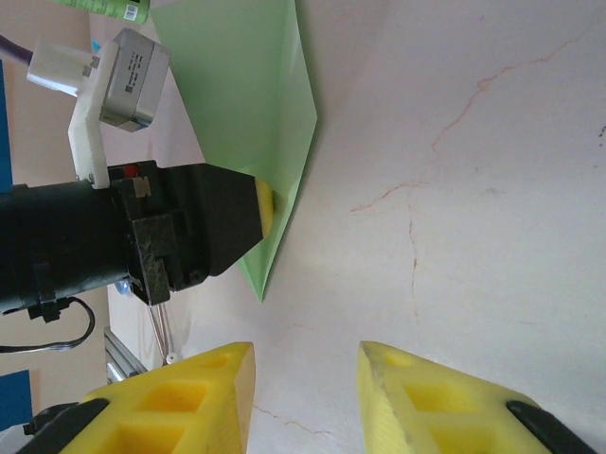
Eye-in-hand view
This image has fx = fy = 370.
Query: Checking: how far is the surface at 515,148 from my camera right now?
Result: 5.1 inches
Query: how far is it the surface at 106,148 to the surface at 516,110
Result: 25.3 inches
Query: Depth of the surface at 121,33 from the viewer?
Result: 7.1 inches
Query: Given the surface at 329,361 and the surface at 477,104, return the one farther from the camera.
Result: the surface at 329,361
